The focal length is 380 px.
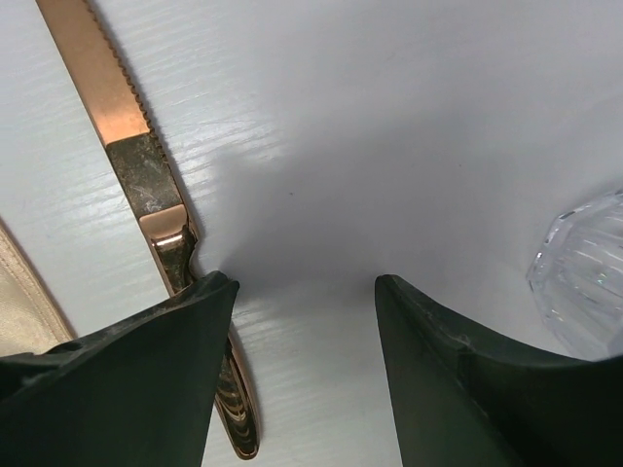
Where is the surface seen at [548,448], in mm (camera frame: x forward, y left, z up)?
(50, -32, -29)

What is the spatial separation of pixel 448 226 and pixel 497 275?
0.101ft

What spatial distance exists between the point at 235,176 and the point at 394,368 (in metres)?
0.085

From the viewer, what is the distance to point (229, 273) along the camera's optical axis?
15.0cm

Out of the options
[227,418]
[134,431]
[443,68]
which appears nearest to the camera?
[134,431]

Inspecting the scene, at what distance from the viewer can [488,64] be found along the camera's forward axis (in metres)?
0.133

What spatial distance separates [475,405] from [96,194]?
140mm

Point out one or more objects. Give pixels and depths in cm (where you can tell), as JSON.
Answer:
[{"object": "copper knife", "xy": [146, 175], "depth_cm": 13.4}, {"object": "clear faceted glass", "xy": [584, 282]}]

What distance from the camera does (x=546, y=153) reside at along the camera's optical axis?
0.141 metres

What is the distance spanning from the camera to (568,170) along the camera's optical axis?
0.470 feet

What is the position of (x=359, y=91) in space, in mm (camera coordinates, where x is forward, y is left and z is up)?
(133, -18, 48)

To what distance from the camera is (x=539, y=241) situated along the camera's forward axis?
15.0 centimetres

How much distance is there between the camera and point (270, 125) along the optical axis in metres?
0.135

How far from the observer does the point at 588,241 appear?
15.2 centimetres

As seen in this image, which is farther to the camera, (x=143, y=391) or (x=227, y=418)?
(x=227, y=418)

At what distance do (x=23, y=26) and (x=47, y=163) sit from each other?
0.045m

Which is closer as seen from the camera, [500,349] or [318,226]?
[500,349]

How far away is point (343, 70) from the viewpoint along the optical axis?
131mm
